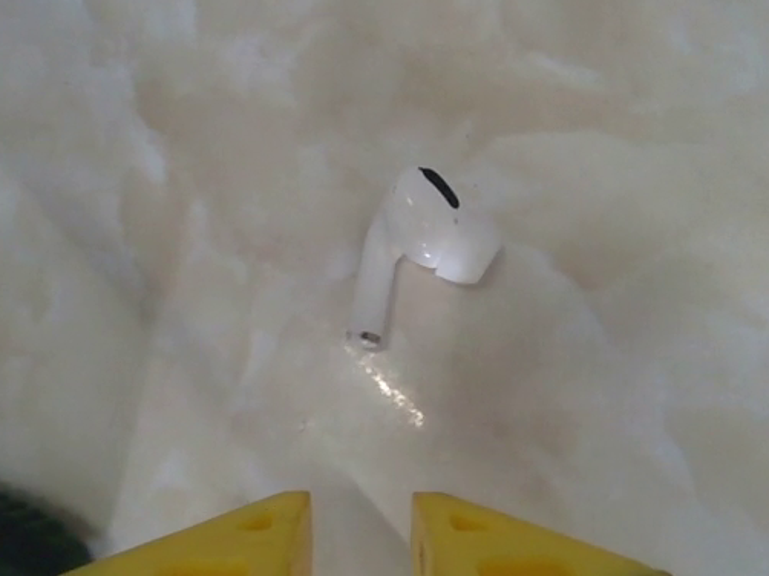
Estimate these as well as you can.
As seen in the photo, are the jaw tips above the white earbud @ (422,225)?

no

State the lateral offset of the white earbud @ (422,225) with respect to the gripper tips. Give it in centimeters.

right 1.1 cm

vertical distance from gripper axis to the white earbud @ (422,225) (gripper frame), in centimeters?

up 3.5 cm

